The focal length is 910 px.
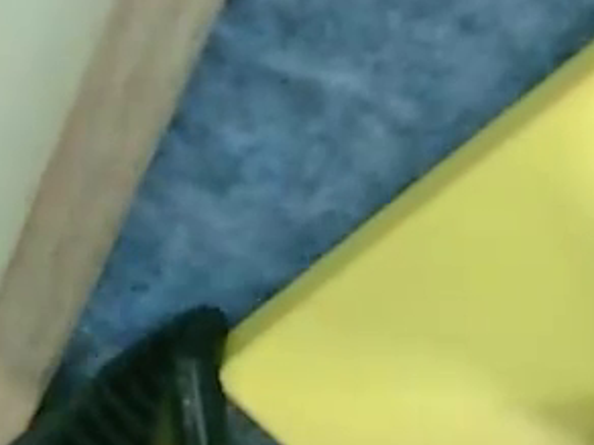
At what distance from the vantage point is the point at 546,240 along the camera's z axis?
0.099 metres

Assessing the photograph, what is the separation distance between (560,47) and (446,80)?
0.013 meters

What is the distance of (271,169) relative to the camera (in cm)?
10.9

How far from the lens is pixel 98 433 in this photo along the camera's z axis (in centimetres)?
9.9

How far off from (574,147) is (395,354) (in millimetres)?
31

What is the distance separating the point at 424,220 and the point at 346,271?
0.41 inches

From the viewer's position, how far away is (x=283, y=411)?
11.0 centimetres

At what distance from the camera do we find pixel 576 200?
0.097m

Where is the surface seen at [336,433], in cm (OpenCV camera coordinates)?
(0.5, 2.5, 11.0)

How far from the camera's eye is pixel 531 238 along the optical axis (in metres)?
0.099

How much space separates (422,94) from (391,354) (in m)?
0.030

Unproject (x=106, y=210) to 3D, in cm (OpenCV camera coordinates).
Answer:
(-2.1, -0.1, 10.3)

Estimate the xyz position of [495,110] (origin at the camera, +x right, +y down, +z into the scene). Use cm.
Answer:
(2.3, -1.3, 10.5)

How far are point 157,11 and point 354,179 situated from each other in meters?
0.031

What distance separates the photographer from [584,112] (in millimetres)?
93

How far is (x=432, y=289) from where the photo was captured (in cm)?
10.2

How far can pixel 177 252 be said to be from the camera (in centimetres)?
11.5

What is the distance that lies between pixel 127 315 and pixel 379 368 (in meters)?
0.034
